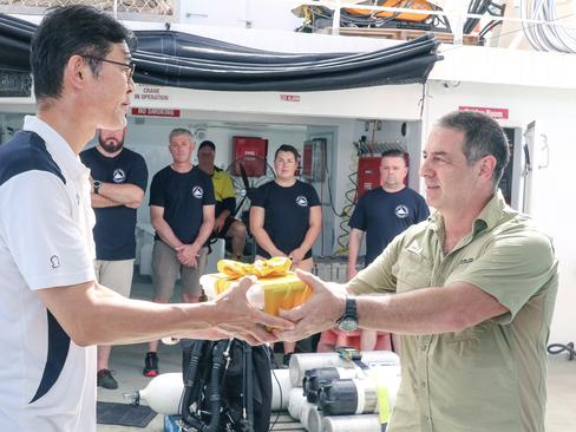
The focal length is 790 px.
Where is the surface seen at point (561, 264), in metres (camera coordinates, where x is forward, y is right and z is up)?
(8.83, 2.98, -0.53)

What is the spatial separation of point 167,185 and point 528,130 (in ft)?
11.9

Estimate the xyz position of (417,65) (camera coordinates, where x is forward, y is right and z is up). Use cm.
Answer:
(707, 114, 133)

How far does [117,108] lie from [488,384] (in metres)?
1.39

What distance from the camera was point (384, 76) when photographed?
703 cm

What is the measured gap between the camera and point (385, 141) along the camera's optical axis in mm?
9422

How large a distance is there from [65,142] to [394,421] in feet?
4.86

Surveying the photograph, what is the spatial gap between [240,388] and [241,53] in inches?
121

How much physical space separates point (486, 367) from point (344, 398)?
3.08 meters

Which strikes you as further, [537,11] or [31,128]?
[537,11]

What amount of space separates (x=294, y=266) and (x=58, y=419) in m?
5.70

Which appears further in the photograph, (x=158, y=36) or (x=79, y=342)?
(x=158, y=36)

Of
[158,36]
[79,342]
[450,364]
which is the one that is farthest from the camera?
[158,36]

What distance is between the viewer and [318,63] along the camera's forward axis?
22.7 ft

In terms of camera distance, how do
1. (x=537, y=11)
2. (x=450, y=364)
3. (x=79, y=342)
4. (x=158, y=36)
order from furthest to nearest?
(x=537, y=11) → (x=158, y=36) → (x=450, y=364) → (x=79, y=342)

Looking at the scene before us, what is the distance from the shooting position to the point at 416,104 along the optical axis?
8.03 meters

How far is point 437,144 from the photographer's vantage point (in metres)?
2.70

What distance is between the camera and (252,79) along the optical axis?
22.2ft

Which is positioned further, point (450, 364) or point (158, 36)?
point (158, 36)

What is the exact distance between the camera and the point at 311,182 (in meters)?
11.1

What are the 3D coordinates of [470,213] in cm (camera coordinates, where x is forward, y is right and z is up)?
(270, 61, 1)

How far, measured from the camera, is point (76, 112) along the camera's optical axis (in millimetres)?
2068

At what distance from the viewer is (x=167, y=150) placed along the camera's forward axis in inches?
473
